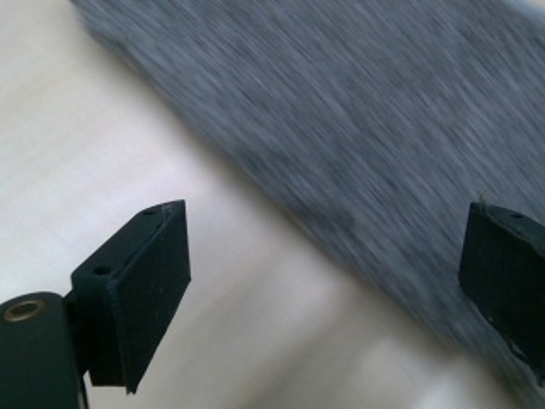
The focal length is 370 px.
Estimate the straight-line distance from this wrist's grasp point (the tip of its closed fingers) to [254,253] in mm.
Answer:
35

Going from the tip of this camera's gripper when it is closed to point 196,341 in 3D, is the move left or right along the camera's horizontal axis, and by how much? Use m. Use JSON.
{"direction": "left", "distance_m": 0.041}

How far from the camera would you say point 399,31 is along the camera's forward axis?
0.564 feet

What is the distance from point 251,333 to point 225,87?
0.101 m

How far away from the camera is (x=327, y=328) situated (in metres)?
0.128

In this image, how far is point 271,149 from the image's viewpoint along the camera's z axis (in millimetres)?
151

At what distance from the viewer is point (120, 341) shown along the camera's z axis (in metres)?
0.069

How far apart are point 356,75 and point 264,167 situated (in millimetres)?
62

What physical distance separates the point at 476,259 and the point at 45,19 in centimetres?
20.3

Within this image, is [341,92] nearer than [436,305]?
No

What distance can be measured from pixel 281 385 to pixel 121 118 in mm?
121

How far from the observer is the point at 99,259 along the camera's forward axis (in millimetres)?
72

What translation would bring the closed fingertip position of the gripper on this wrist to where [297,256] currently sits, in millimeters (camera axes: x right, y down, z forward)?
(-7, 12, 25)

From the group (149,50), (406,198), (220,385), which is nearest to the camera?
(220,385)

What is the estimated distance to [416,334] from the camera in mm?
128

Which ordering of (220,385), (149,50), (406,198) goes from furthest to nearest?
(149,50) > (406,198) > (220,385)

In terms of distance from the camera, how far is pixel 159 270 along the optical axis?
8.3 centimetres

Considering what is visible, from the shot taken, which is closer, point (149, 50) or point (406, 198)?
point (406, 198)

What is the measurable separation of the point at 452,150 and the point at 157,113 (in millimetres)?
126

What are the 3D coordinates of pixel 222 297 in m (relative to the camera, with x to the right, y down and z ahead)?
(-0.018, 0.033, 0.132)

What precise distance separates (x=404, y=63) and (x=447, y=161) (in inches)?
2.00

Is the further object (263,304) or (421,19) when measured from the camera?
(421,19)

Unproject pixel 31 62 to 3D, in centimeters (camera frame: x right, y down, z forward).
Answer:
(-10.5, -6.2, 16.6)

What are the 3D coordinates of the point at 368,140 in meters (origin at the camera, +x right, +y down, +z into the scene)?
(0.041, -0.027, 0.154)

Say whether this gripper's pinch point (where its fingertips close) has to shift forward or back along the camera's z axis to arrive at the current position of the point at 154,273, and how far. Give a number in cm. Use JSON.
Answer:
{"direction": "back", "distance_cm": 3.2}

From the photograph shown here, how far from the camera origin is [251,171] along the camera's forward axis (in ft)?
0.487

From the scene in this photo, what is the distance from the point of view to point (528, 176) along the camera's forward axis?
15.0cm
